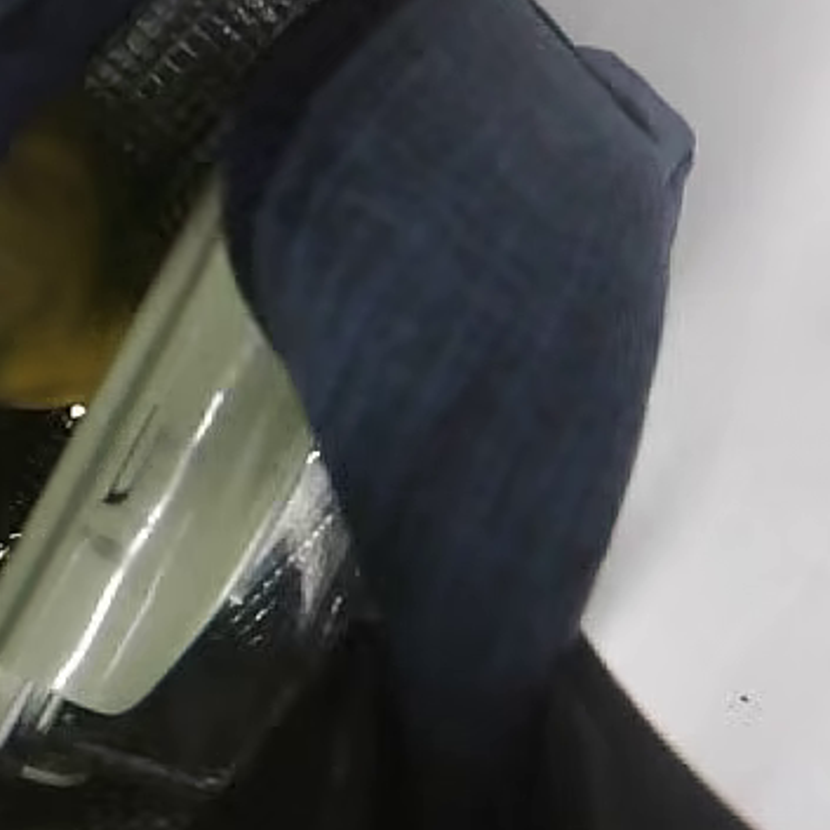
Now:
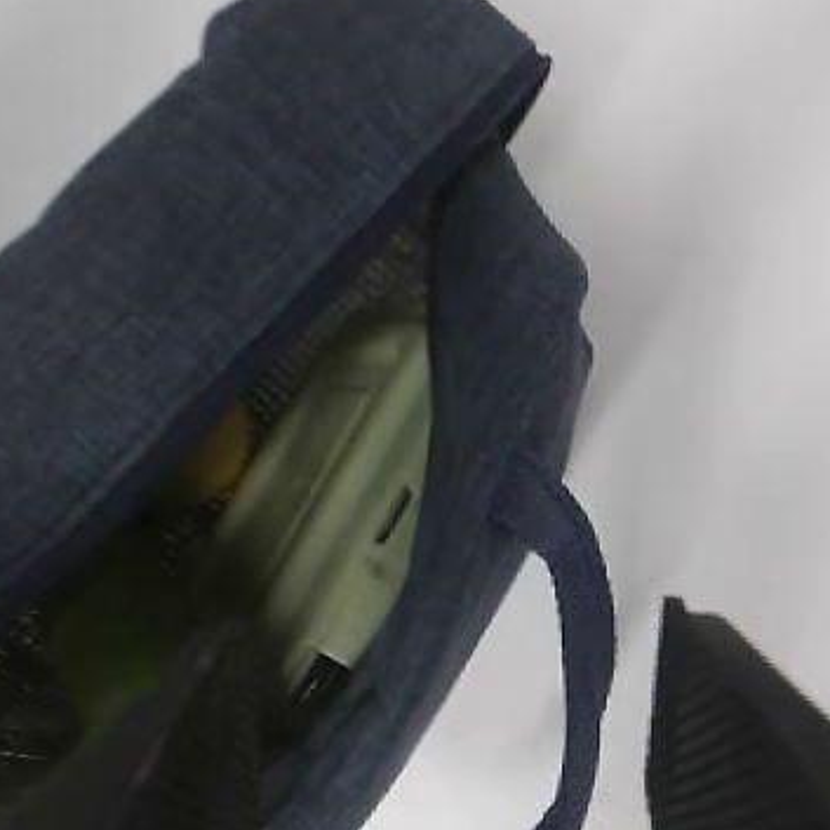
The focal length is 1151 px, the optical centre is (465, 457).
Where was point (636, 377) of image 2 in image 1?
[746, 207]
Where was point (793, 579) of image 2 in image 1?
out of view
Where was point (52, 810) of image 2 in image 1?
on the gripper
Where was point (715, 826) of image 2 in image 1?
on the gripper
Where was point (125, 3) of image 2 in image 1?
out of view
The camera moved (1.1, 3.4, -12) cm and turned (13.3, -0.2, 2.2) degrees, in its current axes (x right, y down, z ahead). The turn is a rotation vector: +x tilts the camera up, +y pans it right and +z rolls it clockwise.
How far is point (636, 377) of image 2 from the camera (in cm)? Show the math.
Same point in image 1: (746, 207)
Lens distortion: small
Corrected for the turn = (746, 207) rotated by (-13.3, 0.2, -2.2) degrees = (739, 467)
Shift in x = 739 - 636 = 103 px
Pixels from centre = 739 - 465 = 274 px
Depth = (focal length * move right - pixels from centre * move ahead) / shift = (1151 * 1.1 - 274 * (-12)) / 103 = (1266.1 - (-3288)) / 103 = 4554.1 / 103 = 44.2 cm
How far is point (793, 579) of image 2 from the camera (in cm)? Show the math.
Same point in image 1: out of view, so can't triangulate
Depth ≈ 42.8 cm
